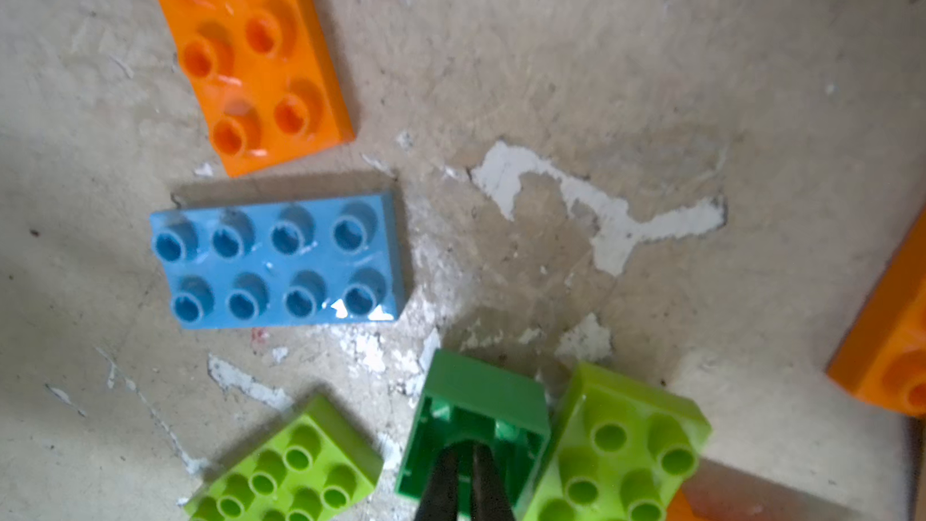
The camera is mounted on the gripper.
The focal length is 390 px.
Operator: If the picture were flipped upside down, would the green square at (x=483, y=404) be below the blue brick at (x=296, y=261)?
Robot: no
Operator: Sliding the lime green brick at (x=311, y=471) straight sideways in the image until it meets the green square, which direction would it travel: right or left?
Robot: right
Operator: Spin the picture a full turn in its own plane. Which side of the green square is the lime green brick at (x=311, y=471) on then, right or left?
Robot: left
